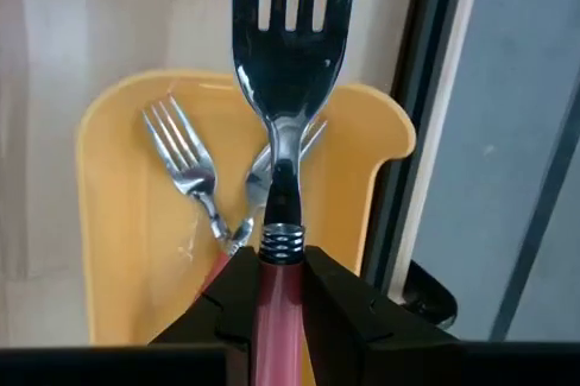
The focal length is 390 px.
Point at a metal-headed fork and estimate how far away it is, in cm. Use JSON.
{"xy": [187, 158], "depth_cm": 22.9}
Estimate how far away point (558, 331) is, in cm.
149.7
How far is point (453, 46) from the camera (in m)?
0.23
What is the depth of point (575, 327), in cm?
150.3
